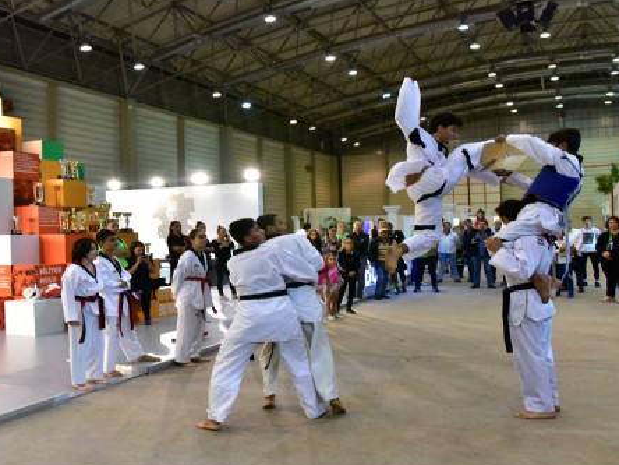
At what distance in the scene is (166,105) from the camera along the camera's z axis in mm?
20072

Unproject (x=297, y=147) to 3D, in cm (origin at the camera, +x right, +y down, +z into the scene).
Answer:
(-55, -390, 2846)

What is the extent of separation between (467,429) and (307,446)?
1091mm

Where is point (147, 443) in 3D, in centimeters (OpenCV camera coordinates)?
(-104, 135, 395)

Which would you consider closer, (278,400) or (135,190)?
(278,400)

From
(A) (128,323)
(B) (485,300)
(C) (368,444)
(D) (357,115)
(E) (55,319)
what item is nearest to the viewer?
(C) (368,444)

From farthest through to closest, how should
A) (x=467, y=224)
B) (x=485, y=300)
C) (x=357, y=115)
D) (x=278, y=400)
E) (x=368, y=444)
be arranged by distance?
(x=357, y=115), (x=467, y=224), (x=485, y=300), (x=278, y=400), (x=368, y=444)

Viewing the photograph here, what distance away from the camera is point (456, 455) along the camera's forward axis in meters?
3.65

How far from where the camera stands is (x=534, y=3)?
1528cm

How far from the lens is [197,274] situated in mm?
6441

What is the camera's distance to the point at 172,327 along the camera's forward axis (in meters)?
8.96

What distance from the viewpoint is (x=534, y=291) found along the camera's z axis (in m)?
4.39

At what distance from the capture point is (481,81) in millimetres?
25501

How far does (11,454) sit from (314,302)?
7.51 feet

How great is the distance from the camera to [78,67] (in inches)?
650

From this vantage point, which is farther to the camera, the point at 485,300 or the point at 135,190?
the point at 135,190

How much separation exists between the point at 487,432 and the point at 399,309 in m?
6.39

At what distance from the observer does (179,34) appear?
57.6ft

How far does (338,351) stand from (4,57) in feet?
39.0

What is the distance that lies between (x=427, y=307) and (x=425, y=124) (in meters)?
5.77

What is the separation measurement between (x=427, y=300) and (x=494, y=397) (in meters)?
6.65

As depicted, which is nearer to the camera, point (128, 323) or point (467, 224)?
point (128, 323)

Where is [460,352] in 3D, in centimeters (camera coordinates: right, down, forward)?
(162, 128, 673)
